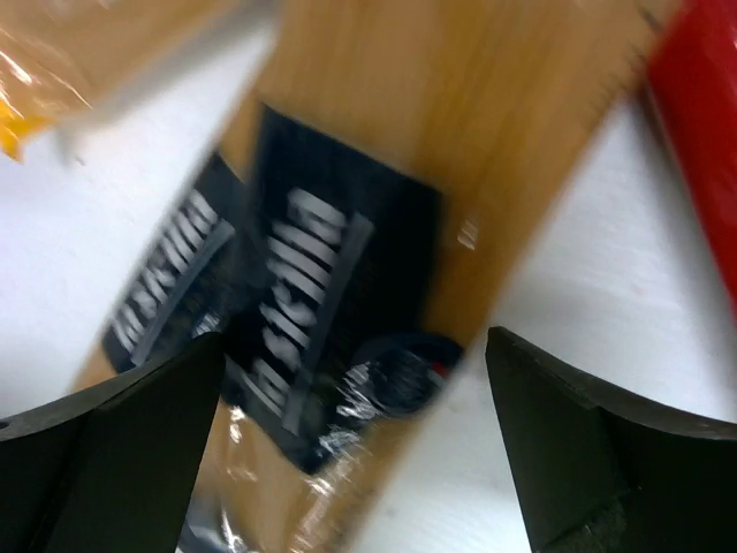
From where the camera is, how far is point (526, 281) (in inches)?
5.72

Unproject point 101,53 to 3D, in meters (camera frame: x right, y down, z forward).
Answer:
(-0.090, -0.075, 0.150)

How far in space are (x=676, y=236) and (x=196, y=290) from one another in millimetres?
148

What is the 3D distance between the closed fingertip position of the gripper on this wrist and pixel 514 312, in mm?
53

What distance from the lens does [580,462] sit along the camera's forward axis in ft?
0.266

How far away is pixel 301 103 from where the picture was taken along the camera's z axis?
4.85 inches

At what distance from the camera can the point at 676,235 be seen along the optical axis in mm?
127

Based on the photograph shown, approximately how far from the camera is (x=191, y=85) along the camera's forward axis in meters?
0.172

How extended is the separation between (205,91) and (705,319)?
0.183 meters

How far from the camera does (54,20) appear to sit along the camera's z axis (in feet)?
0.481

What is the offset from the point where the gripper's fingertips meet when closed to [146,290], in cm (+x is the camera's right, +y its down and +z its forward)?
(-7.6, -1.5, 1.6)

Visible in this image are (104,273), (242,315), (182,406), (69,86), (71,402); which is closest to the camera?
(71,402)

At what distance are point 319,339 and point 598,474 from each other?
75 mm

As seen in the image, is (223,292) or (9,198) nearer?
(223,292)

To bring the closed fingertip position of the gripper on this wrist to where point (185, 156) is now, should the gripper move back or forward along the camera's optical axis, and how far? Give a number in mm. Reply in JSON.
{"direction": "forward", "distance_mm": 32}

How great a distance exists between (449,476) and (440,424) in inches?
0.88

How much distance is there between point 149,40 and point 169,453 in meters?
0.127

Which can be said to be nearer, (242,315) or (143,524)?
(143,524)

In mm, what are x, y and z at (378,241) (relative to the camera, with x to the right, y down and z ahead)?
(2, -10, 116)

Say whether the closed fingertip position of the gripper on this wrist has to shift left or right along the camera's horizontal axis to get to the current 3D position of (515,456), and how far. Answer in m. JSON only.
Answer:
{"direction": "right", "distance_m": 0.043}

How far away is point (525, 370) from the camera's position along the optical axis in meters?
0.109

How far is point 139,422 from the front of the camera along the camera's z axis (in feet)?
0.308

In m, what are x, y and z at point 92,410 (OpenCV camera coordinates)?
(-0.051, 0.024, 0.083)

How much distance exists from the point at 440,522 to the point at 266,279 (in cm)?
12.4

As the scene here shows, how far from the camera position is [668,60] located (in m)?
0.103

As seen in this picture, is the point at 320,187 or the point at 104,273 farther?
the point at 104,273

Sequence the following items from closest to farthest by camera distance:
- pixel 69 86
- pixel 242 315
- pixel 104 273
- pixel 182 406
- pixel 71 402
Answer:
pixel 71 402
pixel 182 406
pixel 242 315
pixel 69 86
pixel 104 273
